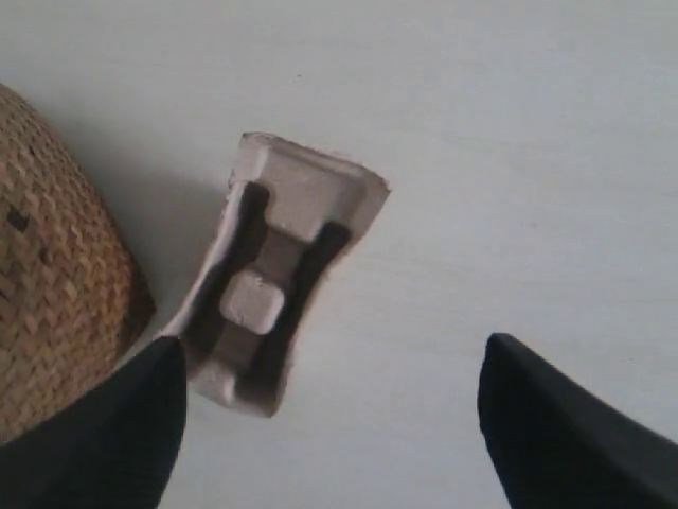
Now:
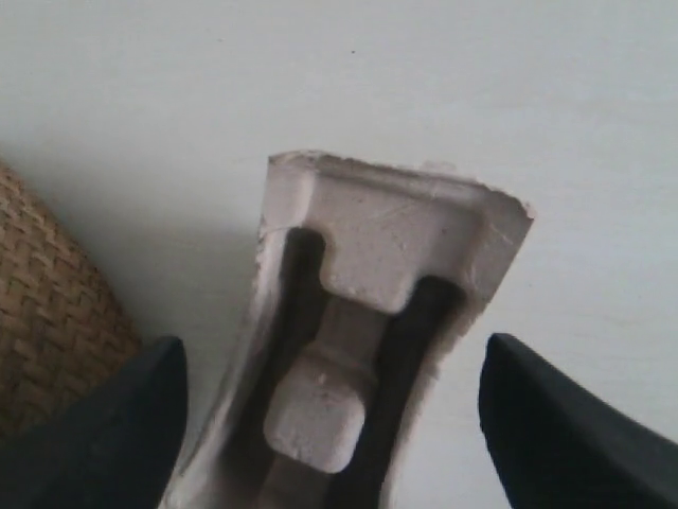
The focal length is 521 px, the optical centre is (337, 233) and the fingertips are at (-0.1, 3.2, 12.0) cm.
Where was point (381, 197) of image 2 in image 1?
[307, 169]
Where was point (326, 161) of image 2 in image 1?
[277, 141]
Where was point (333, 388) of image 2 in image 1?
[266, 282]
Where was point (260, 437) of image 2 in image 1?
[216, 312]
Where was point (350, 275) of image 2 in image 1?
[283, 215]
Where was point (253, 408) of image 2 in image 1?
[212, 298]
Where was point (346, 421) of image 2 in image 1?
[272, 302]
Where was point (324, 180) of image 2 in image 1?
[274, 153]
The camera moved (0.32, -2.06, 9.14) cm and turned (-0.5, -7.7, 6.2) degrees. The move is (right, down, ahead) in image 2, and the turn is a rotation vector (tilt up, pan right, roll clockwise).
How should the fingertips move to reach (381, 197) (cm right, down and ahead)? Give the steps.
Match in image 1: (307, 169)
Lens distortion: small
Without the rotation = (307, 169) rotated by (0.5, 7.7, -6.2) degrees = (370, 164)
Shift in y = 164 - 197 = -33 px
Pixels from centre = 164 - 233 = -69 px
Depth = (focal length * move down - pixels from centre * move ahead) / shift = (521 * (-2.06) - (-69) * 9.14) / (-33) = (-1073.26 - (-630.66)) / (-33) = -442.6 / (-33) = 13.4 cm
Right of the camera = (x - centre x) * depth / focal length = (381 - 337) * 13.4 / 521 = 1.1 cm
Down from the camera = (y - centre y) * depth / focal length = (197 - 233) * 13.4 / 521 = -0.9 cm
From the fingertips = (right, down, depth) - fingertips = (1.1, -0.9, 13.4) - (-0.1, 3.2, 12.0) = (1.2, -4.1, 1.4) cm
Would the fingertips close on that exact spot? no
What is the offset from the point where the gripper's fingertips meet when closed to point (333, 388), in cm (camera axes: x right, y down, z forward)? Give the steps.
Match in image 1: (266, 282)
Lens distortion: small
Without the rotation = (266, 282) rotated by (0.5, 7.7, -6.2) degrees = (342, 281)
Shift in y = 281 - 388 = -107 px
Pixels from centre = 281 - 233 = 48 px
Depth = (focal length * move down - pixels from centre * move ahead) / shift = (521 * (-2.06) - 48 * 9.14) / (-107) = (-1073.26 - 438.72) / (-107) = -1511.98 / (-107) = 14.1 cm
Right of the camera = (x - centre x) * depth / focal length = (333 - 337) * 14.1 / 521 = -0.1 cm
Down from the camera = (y - centre y) * depth / focal length = (388 - 233) * 14.1 / 521 = 4.2 cm
From the fingertips = (right, down, depth) - fingertips = (-0.1, 4.2, 14.1) - (-0.1, 3.2, 12.0) = (0.0, 1.0, 2.1) cm
Would the fingertips close on that exact spot? no
